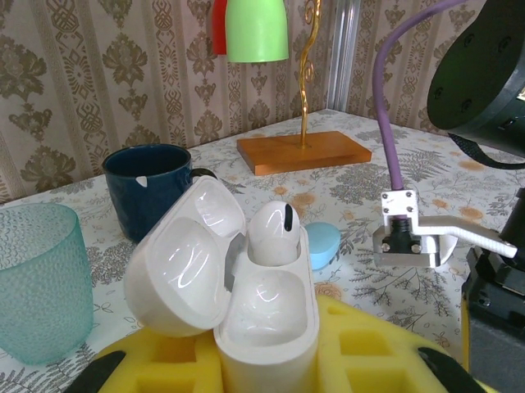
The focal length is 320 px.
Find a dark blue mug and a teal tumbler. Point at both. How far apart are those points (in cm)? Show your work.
Dark blue mug: pixel (153, 182), depth ≈ 30.5 cm
Teal tumbler: pixel (46, 292), depth ≈ 19.4 cm
Difference in the image plane ≈ 7.8 cm
Depth difference = 30.5 − 19.4 = 11.1 cm
Total distance = √(difference in the image plane² + depth difference²) = √(7.8² + 11.1²) = 13.6 cm
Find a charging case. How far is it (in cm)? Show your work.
Position in the image: (194, 282)
Opposite edges: (157, 224), (316, 349)
Apparent size = √((316 − 157)² + (349 − 224)²) = 202 px
True size ≈ 3.9 cm
Depth = focal length × true size ÷ apparent size = 320 × 3.9 ÷ 202 = 6.2 cm
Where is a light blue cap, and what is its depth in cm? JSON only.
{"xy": [323, 235], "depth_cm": 32.6}
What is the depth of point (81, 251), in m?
0.216
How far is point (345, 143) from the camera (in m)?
0.586
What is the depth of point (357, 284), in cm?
30.3
